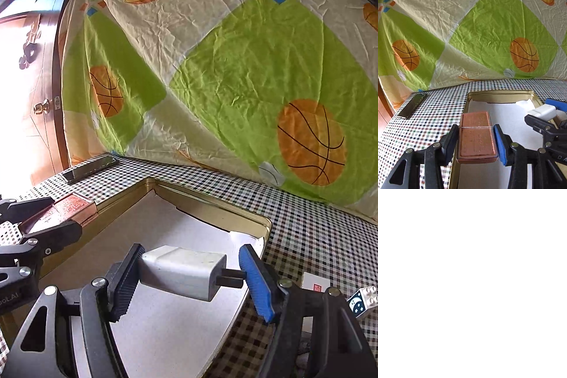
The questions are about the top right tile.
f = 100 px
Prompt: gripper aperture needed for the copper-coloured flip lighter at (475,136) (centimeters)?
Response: Approx. 4.0cm.

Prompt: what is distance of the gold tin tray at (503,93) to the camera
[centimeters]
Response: Approx. 26.6cm.

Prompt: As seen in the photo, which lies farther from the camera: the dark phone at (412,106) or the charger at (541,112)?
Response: The dark phone.

